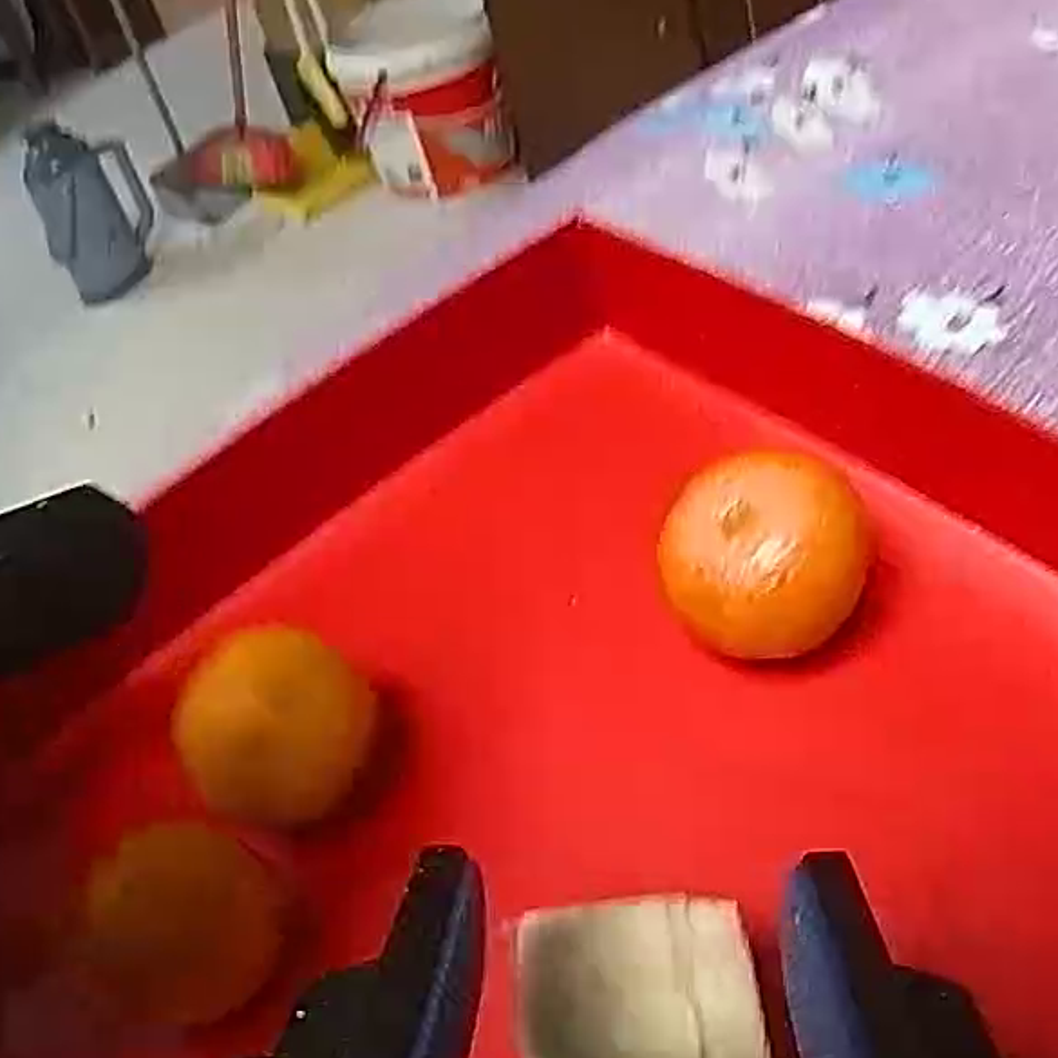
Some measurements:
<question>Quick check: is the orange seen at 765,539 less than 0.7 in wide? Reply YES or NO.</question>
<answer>NO</answer>
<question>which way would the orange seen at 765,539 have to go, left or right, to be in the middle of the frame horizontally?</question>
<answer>left</answer>
